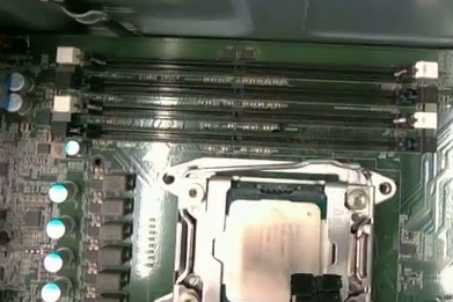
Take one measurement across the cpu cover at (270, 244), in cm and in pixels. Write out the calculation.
Real size ≈ 8.2 cm
Edge pixels: (175, 242), (370, 247)
Size in pixels = sqrt((370 - 175)^2 + (247 - 242)^2) = 195 px
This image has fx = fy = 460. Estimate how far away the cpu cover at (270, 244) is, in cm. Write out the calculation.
Depth = focal length * real size / size in pixels = 460 * 8.2 / 195 = 19.3 cm
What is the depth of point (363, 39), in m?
0.201
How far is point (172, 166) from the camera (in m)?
0.201
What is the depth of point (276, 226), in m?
0.191
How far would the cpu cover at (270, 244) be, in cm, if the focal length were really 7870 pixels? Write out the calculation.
Depth = focal length * real size / size in pixels = 7870 * 8.2 / 195 = 330.9 cm
